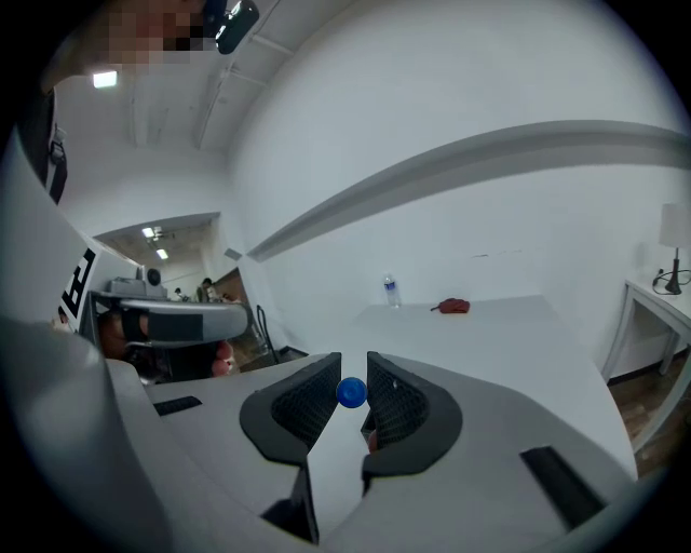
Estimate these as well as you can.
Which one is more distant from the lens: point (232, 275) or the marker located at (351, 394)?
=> Point (232, 275).
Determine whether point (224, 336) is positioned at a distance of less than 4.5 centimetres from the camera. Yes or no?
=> No.
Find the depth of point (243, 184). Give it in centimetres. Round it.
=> 140 centimetres.
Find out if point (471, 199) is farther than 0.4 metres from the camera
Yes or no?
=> Yes.
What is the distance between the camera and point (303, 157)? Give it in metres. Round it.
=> 0.84 metres.
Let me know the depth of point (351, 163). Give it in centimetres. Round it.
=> 68 centimetres.
